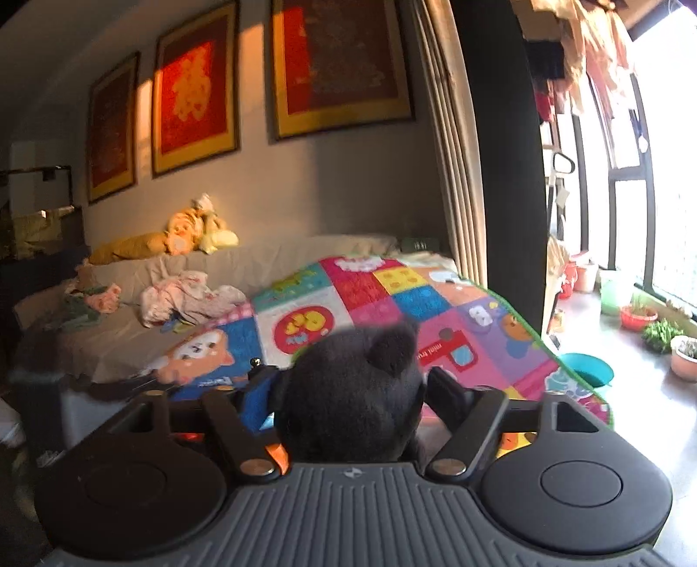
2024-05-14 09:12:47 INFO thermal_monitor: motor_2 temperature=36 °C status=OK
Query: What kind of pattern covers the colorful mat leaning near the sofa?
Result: Multicolored squares with cartoon pictures
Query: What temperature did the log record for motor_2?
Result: 36 °C
Query: Order the beige sofa located at (196,271) and the black plush toy located at (352,392) by distance to the camera: which is closest?
Result: the black plush toy
Query: How far away does point (369,433) sit from the point where this was shot? No need to be exact. Spell it out.
Result: four inches
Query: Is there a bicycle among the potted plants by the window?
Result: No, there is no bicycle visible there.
Query: Depth to point (224,121), please. No need to be exact. Spell it out.
Result: sixty inches
Query: Work out how far point (452,280) is from the camera's viewpoint. No need to be exact. Spell it out.
Result: twenty-nine inches
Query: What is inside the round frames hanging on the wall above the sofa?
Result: The frames on the wall are rectangular, not round, and they hold red artwork with gold-toned borders.
